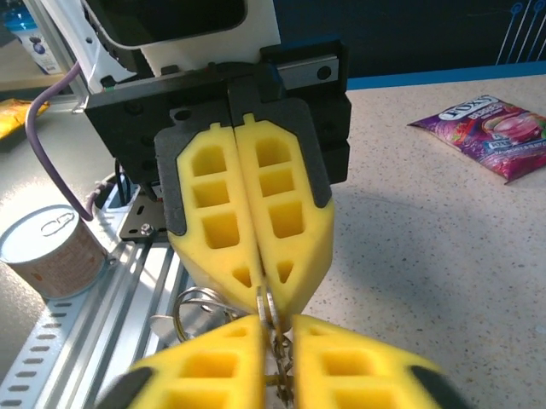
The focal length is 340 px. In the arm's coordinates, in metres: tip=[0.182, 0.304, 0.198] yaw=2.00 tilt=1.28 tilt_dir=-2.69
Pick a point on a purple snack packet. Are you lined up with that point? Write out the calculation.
Purple snack packet: at (493, 131)
Where the gripper would land if lowered straight down: (279, 331)
Gap right in the picture ≈ 0.263 m
Gap up in the picture ≈ 0.329 m
Picture right, in the arm's axes = (cos(yaw), sin(yaw)) = (cos(2.00), sin(2.00)) = (-0.416, 0.909)
Picture up, in the arm's axes = (-sin(yaw), cos(yaw)) = (-0.909, -0.416)
Move = gap right · picture right + gap up · picture up = 0.263 · (-0.416, 0.909) + 0.329 · (-0.909, -0.416) = (-0.408, 0.102) m
Target = tip + move = (0.182, 0.304) + (-0.408, 0.102) = (-0.226, 0.406) m
Distance to move = √((-0.408)² + 0.102²) = 0.421 m
Lined up (within 0.02 m)? 0.421 ≥ 0.02, so no
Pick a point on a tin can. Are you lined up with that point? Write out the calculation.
Tin can: at (49, 247)
Where the gripper would land if lowered straight down: (279, 331)
Gap right in the picture ≈ -0.215 m
Gap up in the picture ≈ 0.148 m
Picture right, in the arm's axes = (cos(yaw), sin(yaw)) = (cos(2.00), sin(2.00)) = (-0.416, 0.909)
Picture up, in the arm's axes = (-sin(yaw), cos(yaw)) = (-0.909, -0.416)
Move = gap right · picture right + gap up · picture up = -0.215 · (-0.416, 0.909) + 0.148 · (-0.909, -0.416) = (-0.045, -0.257) m
Target = tip + move = (0.182, 0.304) + (-0.045, -0.257) = (0.137, 0.047) m
Distance to move = √((-0.045)² + (-0.257)²) = 0.261 m
Lined up (within 0.02 m)? 0.261 ≥ 0.02, so no
